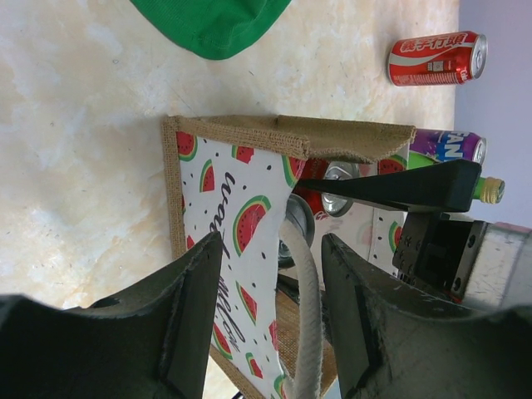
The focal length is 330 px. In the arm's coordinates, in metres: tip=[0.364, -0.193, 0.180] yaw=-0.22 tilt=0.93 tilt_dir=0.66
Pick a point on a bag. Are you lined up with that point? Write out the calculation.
Bag: at (233, 168)
Going straight down, the gripper lands at: (146, 192)
Offset right in the image ≈ 0.031 m
Offset up in the image ≈ 0.025 m
Image right, in the arm's axes = (cos(yaw), sin(yaw)) = (cos(-0.22), sin(-0.22)) = (0.976, -0.218)
Image up, in the arm's axes = (-sin(yaw), cos(yaw)) = (0.218, 0.976)
Move = offset right × image right + offset up × image up = 0.031 × (0.976, -0.218) + 0.025 × (0.218, 0.976) = (0.036, 0.018) m
New position = tip + move = (0.364, -0.193) + (0.036, 0.018) = (0.400, -0.175) m
Length of the move = √(0.036² + 0.018²) = 0.040 m
Lined up (within 0.02 m)? 0.040 ≥ 0.02, so no
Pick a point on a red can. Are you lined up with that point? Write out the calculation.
Red can: at (450, 58)
Going straight down, the gripper lands at: (146, 192)
Offset right in the image ≈ 0.366 m
Offset up in the image ≈ 0.140 m
Image right, in the arm's axes = (cos(yaw), sin(yaw)) = (cos(-0.22), sin(-0.22)) = (0.976, -0.218)
Image up, in the arm's axes = (-sin(yaw), cos(yaw)) = (0.218, 0.976)
Move = offset right × image right + offset up × image up = 0.366 × (0.976, -0.218) + 0.140 × (0.218, 0.976) = (0.388, 0.057) m
New position = tip + move = (0.364, -0.193) + (0.388, 0.057) = (0.752, -0.136) m
Length of the move = √(0.388² + 0.057²) = 0.392 m
Lined up (within 0.02 m)? 0.392 ≥ 0.02, so no
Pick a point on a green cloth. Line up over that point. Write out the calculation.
Green cloth: at (214, 29)
Going straight down, the gripper lands at: (146, 192)
Offset right in the image ≈ 0.063 m
Offset up in the image ≈ 0.136 m
Image right, in the arm's axes = (cos(yaw), sin(yaw)) = (cos(-0.22), sin(-0.22)) = (0.976, -0.218)
Image up, in the arm's axes = (-sin(yaw), cos(yaw)) = (0.218, 0.976)
Move = offset right × image right + offset up × image up = 0.063 × (0.976, -0.218) + 0.136 × (0.218, 0.976) = (0.091, 0.119) m
New position = tip + move = (0.364, -0.193) + (0.091, 0.119) = (0.455, -0.074) m
Length of the move = √(0.091² + 0.119²) = 0.150 m
Lined up to begin with (within 0.02 m)? 0.150 ≥ 0.02, so no
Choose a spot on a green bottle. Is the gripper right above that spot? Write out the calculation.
Green bottle: at (490, 187)
Going straight down, the gripper lands at: (146, 192)
Offset right in the image ≈ 0.303 m
Offset up in the image ≈ -0.010 m
Image right, in the arm's axes = (cos(yaw), sin(yaw)) = (cos(-0.22), sin(-0.22)) = (0.976, -0.218)
Image up, in the arm's axes = (-sin(yaw), cos(yaw)) = (0.218, 0.976)
Move = offset right × image right + offset up × image up = 0.303 × (0.976, -0.218) + (-0.010) × (0.218, 0.976) = (0.294, -0.076) m
New position = tip + move = (0.364, -0.193) + (0.294, -0.076) = (0.658, -0.269) m
Length of the move = √(0.294² + (-0.076)²) = 0.304 m
Lined up (within 0.02 m)? 0.304 ≥ 0.02, so no
